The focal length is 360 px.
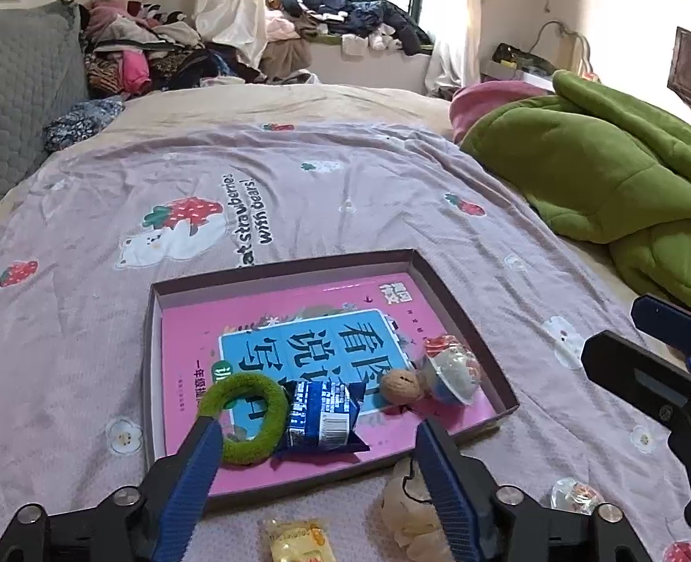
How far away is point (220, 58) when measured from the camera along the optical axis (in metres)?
1.60

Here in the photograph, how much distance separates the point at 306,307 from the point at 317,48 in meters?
2.60

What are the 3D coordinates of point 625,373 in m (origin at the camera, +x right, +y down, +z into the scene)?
(0.096, 0.027, 0.093)

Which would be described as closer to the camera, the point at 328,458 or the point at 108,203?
the point at 328,458

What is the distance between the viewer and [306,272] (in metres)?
0.40

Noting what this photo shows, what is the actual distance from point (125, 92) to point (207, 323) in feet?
4.91

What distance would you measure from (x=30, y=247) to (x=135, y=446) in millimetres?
400

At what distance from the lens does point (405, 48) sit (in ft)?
7.90

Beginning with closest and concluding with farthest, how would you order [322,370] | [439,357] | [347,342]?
[439,357], [322,370], [347,342]

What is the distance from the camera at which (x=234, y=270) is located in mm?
370

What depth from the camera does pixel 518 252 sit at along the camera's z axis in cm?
51.7

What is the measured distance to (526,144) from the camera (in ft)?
2.19

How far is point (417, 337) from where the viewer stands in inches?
14.36

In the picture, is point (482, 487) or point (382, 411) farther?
point (382, 411)

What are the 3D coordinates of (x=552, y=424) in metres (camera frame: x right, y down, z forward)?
(0.205, 0.132, 0.294)

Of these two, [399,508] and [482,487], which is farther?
[399,508]

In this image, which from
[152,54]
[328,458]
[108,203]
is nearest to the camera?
[328,458]

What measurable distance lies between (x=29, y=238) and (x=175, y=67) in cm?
140.5

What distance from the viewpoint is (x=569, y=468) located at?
0.836 ft

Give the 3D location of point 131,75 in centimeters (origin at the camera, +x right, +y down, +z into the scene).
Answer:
(-90.8, -94.6, 121.5)

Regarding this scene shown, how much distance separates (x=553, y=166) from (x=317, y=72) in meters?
2.29

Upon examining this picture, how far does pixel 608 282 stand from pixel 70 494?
0.78 meters

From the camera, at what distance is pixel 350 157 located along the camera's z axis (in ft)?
2.27
